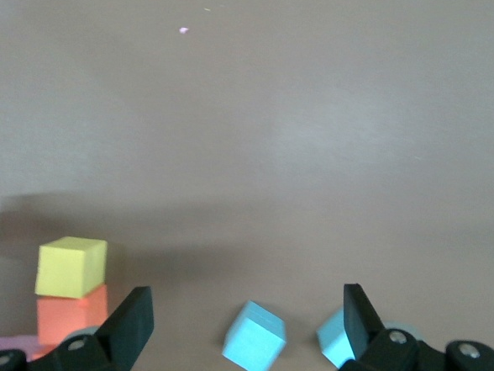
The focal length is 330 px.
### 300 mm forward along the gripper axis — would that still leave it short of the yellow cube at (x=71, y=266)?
no

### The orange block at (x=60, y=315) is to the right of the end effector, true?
no

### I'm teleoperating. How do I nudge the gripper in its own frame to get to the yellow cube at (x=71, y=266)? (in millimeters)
left by 244 mm; down by 93 mm; forward by 246 mm

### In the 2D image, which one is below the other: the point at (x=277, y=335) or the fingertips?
the point at (x=277, y=335)

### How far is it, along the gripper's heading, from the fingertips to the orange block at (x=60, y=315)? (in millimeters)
approx. 240 mm

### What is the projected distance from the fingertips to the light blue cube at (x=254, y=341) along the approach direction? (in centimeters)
approx. 24.2 cm

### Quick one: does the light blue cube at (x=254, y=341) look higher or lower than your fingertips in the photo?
lower

